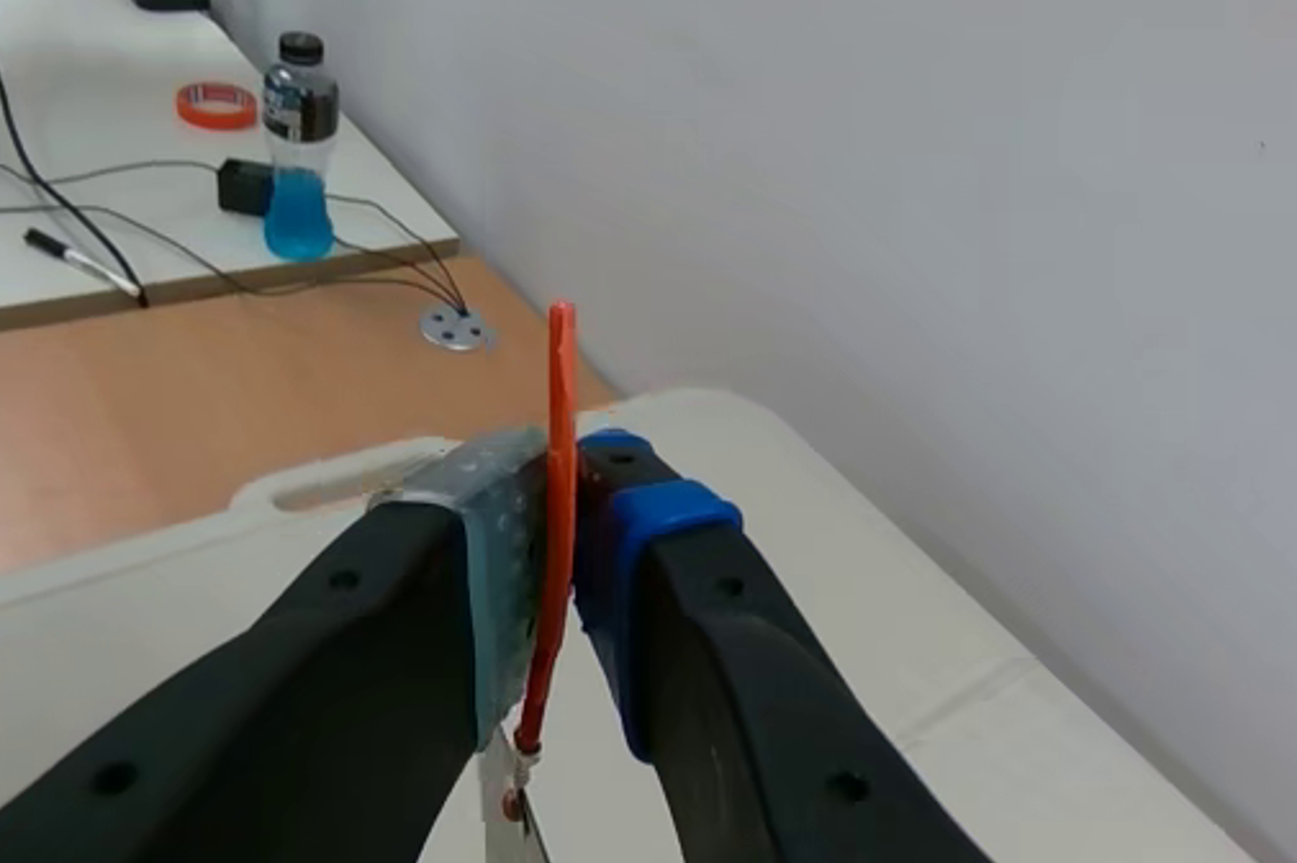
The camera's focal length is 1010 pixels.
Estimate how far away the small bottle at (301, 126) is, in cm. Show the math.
Real size ≈ 22.2 cm
Edge pixels: (301, 34), (301, 260)
Apparent size = 260 − 34 = 226 px
Distance = focal length × real size ÷ apparent size = 1010 × 22.2 ÷ 226 = 99.2 cm
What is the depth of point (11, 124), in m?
1.075
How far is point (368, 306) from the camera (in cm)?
101.1
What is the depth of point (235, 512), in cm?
50.5
